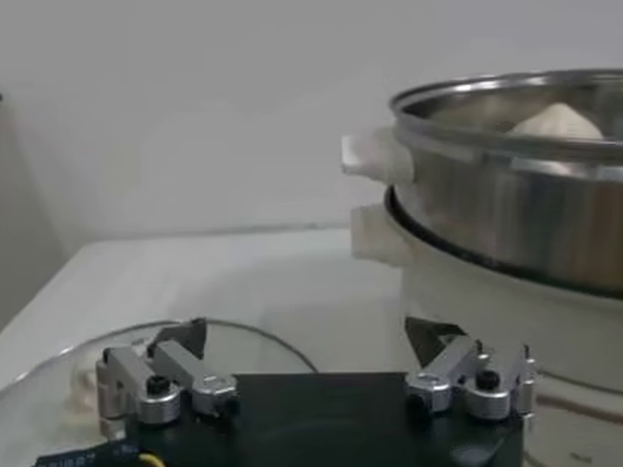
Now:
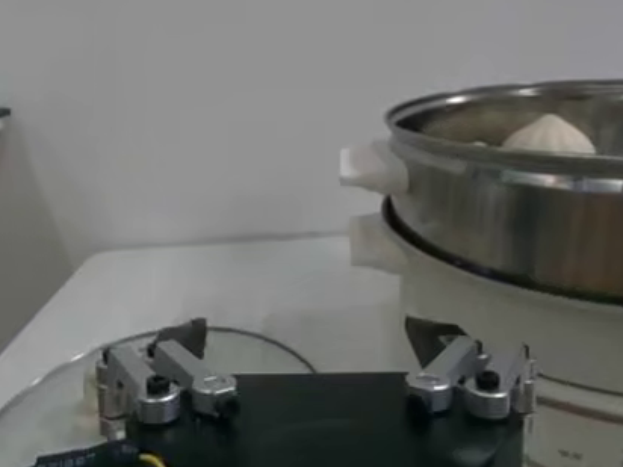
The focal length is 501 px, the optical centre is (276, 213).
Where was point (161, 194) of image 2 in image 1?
[156, 183]
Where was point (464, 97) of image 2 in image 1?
[473, 85]
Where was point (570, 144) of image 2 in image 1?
[580, 134]
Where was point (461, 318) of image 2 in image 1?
[466, 314]
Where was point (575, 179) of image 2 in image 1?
[589, 167]
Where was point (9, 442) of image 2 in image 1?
out of view
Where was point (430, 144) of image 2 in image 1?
[436, 131]
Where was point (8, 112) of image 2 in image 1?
out of view
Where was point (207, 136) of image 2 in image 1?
[204, 125]
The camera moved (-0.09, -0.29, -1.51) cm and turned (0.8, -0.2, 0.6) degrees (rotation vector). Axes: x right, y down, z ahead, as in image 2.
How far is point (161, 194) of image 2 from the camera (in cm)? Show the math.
In image 1: (156, 183)
Lens distortion: small
Without the rotation = (156, 183) rotated by (-0.8, 0.2, -0.6) degrees = (158, 191)
Disparity in x = 158 - 161 = -3 px, too small to triangulate
Depth by eye ≈ 72.7 cm
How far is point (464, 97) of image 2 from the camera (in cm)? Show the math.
In image 1: (473, 85)
Lens distortion: small
Without the rotation = (473, 85) rotated by (-0.8, 0.2, -0.6) degrees = (473, 90)
Disparity in x = 473 - 464 = 9 px, too small to triangulate
Depth by eye ≈ 44.4 cm
